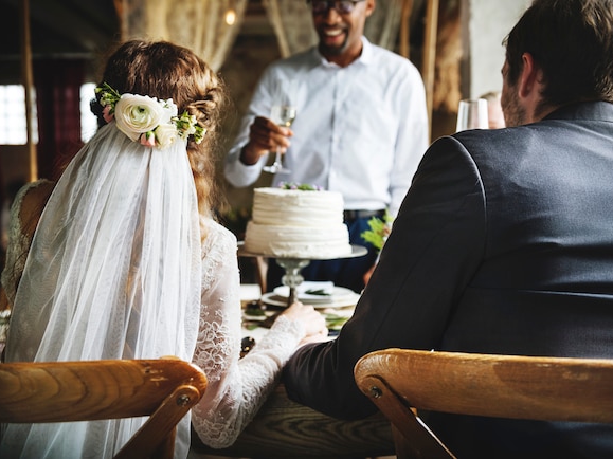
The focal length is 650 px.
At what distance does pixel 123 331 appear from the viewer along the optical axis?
1.29m

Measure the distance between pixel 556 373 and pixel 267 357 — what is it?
2.51 ft

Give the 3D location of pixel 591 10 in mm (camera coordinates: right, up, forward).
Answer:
(569, 439, 1292)

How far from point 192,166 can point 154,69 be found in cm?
24

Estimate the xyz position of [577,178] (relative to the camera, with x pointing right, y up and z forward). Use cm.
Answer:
(50, 9, 119)

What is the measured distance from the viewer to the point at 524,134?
1234mm

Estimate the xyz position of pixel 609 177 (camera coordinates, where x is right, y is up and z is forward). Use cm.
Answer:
(57, 10, 121)

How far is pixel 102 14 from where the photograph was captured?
9.60 meters

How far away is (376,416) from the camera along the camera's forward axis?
4.86ft

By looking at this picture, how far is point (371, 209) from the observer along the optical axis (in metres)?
3.35

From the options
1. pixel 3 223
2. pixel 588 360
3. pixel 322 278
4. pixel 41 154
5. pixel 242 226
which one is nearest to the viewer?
pixel 588 360

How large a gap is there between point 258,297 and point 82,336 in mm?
1401

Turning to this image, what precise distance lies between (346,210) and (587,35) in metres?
2.07

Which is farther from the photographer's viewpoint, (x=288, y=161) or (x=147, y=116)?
(x=288, y=161)

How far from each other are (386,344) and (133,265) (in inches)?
21.3

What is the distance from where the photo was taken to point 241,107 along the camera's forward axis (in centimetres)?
1059

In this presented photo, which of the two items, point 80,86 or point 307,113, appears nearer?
point 307,113

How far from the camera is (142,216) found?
1337 mm

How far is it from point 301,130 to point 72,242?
7.72 feet

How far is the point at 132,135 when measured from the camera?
134 centimetres

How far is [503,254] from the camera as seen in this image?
118 centimetres

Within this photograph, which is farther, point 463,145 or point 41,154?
point 41,154

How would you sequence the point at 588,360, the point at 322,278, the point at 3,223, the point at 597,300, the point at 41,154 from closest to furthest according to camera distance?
the point at 588,360 < the point at 597,300 < the point at 322,278 < the point at 3,223 < the point at 41,154
